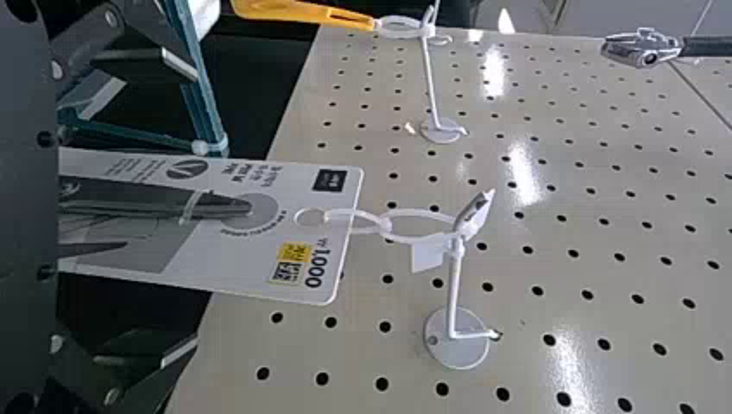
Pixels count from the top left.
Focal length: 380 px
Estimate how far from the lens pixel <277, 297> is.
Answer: Roughly 10.6 cm.
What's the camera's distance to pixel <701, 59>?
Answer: Roughly 42.0 cm.
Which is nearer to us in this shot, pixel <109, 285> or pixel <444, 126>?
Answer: Pixel <109, 285>.
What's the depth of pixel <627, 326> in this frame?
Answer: Roughly 20.2 cm.
